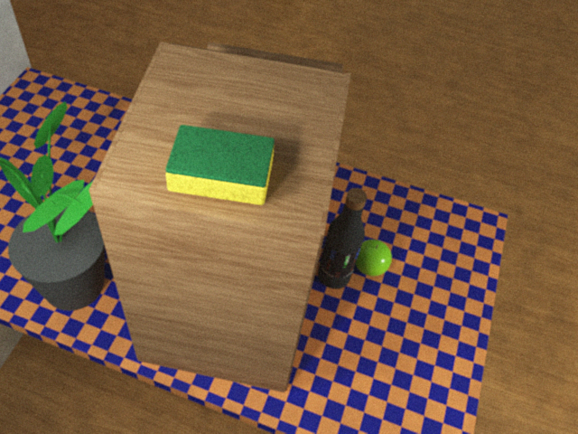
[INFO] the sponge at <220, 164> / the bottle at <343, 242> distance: 402 mm
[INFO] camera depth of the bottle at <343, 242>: 961 mm
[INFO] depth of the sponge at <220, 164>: 603 mm
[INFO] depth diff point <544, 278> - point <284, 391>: 1072 mm
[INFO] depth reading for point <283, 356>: 844 mm
